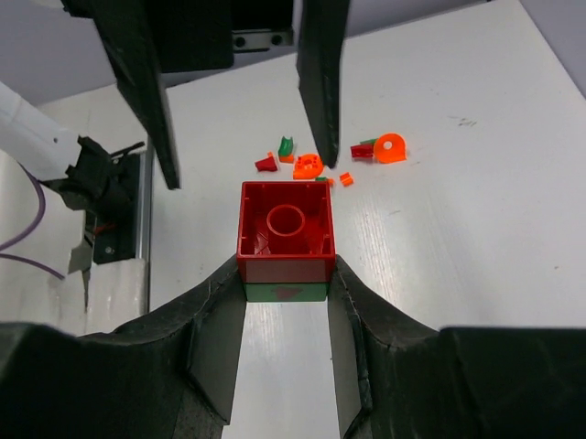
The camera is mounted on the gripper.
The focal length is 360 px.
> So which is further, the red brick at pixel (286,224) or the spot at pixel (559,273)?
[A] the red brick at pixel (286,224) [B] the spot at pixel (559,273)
[B] the spot at pixel (559,273)
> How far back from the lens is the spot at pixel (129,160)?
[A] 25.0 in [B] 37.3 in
[A] 25.0 in
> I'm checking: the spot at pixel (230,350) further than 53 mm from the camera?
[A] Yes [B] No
[A] Yes
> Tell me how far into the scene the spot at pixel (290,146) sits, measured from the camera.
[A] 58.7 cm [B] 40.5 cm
[A] 58.7 cm
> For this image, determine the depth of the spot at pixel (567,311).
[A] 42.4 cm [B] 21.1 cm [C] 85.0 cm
[A] 42.4 cm
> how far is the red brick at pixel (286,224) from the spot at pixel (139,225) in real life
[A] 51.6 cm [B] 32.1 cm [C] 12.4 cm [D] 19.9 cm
[A] 51.6 cm
